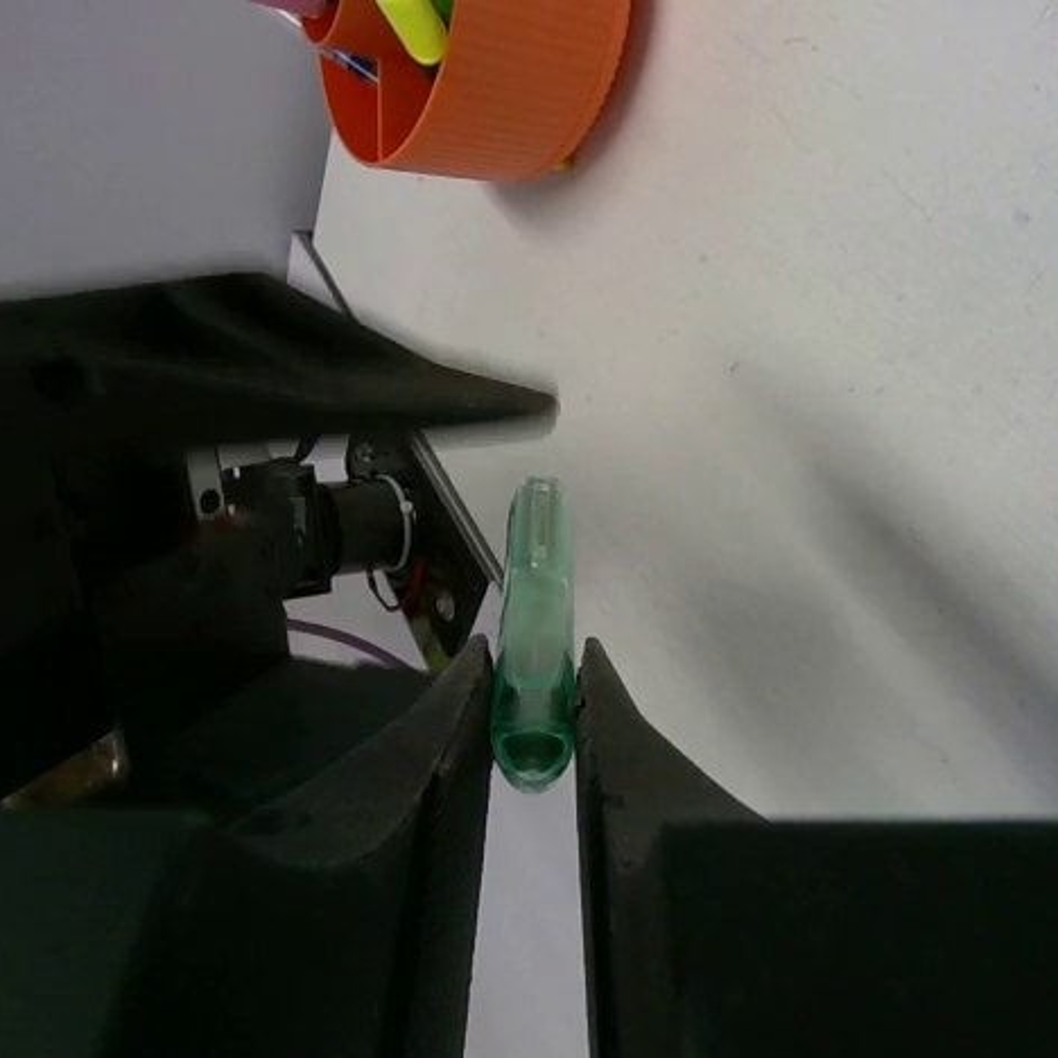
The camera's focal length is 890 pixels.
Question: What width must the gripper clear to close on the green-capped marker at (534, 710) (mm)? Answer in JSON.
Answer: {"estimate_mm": 11}

